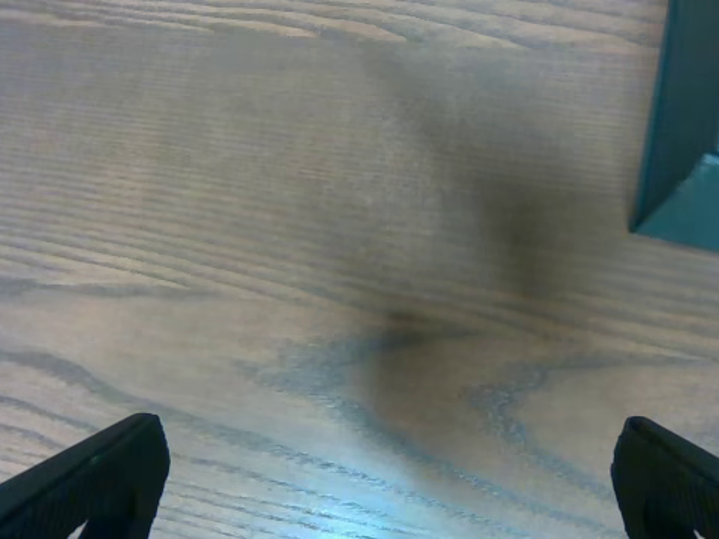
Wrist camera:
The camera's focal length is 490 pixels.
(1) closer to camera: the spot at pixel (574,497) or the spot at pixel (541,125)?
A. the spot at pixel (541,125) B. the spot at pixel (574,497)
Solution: B
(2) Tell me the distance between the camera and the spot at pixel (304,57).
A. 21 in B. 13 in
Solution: B
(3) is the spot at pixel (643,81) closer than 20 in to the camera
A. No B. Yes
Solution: B
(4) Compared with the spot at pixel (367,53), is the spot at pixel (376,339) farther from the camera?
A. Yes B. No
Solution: B
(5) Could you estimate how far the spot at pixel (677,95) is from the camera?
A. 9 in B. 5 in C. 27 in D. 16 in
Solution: A
